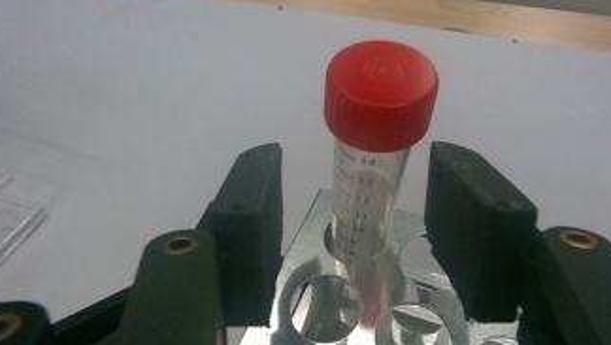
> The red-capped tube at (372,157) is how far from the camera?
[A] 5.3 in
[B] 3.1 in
[B]
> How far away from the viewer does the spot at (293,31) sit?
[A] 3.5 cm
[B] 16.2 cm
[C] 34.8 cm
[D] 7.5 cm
[C]
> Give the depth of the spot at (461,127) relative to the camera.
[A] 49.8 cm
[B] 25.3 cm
[B]
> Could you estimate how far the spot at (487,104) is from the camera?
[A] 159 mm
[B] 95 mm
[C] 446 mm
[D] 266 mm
[D]
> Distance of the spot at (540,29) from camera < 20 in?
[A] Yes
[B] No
[A]
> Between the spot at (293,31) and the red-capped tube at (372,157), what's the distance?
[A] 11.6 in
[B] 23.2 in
[A]
